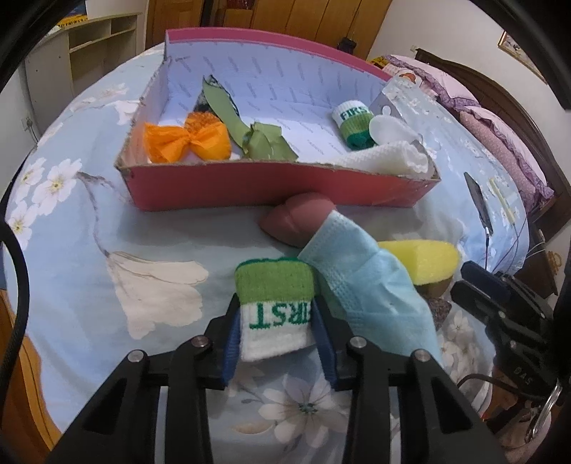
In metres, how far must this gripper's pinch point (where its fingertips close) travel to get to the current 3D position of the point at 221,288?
0.034

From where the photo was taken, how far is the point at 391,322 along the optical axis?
0.087 meters

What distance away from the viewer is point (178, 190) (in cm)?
12.5

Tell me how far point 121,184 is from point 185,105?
124 mm

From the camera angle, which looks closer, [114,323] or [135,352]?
[135,352]

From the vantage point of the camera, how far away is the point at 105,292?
105 mm

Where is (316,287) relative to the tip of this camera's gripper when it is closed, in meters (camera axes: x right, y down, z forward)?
(0.021, -0.012, -0.016)

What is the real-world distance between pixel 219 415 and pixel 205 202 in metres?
0.139

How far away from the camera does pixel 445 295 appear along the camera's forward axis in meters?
0.182

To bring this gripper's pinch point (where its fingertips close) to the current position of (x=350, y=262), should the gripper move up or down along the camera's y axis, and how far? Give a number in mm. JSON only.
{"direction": "up", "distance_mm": 25}

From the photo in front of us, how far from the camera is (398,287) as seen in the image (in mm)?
92

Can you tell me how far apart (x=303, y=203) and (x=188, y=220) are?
0.080 meters

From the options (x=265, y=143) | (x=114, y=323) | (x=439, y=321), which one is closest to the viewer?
(x=114, y=323)

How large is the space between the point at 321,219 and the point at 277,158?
0.064 meters

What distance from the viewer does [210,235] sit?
14.4cm

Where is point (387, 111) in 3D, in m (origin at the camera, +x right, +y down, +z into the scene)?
(0.152, -0.179, 0.230)

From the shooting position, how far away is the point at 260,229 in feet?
0.512

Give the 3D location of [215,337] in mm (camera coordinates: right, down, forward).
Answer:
(-25, 38, 81)

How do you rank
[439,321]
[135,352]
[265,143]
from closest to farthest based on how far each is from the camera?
[135,352] → [439,321] → [265,143]

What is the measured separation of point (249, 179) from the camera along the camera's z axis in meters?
0.129

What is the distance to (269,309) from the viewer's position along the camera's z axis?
101 millimetres

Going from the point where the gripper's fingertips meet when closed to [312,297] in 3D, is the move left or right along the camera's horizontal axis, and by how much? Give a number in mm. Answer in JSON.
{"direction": "right", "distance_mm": 19}

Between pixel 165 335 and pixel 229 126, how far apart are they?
16.8 centimetres

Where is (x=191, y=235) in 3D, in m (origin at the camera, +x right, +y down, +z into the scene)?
(-0.057, -0.006, 0.140)

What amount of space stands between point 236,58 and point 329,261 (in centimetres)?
23.0

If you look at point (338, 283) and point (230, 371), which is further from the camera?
point (338, 283)

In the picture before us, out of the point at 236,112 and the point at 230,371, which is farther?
the point at 236,112
